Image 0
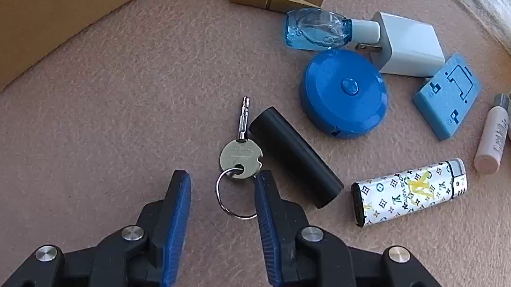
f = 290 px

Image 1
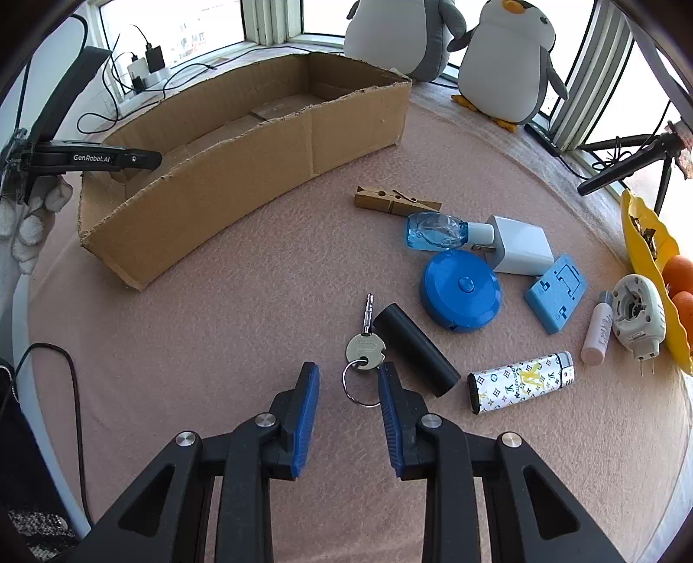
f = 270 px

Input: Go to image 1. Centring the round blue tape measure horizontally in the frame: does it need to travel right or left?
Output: left
